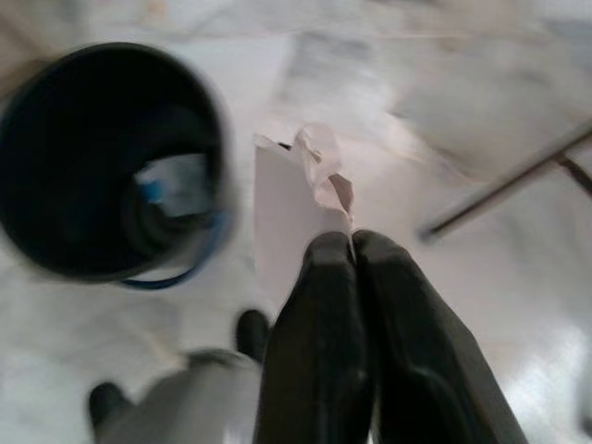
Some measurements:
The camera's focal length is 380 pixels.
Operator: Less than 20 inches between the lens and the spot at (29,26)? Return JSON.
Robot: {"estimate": false}
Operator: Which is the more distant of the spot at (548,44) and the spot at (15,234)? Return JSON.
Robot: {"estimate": "spot at (548,44)"}
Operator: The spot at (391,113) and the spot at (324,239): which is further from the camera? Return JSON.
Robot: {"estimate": "spot at (391,113)"}
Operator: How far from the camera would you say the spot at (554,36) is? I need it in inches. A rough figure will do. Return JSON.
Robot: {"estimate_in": 32}
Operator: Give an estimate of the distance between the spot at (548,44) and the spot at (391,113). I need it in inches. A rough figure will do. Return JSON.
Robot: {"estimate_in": 15}
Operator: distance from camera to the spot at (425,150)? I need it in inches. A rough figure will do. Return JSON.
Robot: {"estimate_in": 30}
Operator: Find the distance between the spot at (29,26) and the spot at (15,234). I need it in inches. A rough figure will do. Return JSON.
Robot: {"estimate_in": 24}
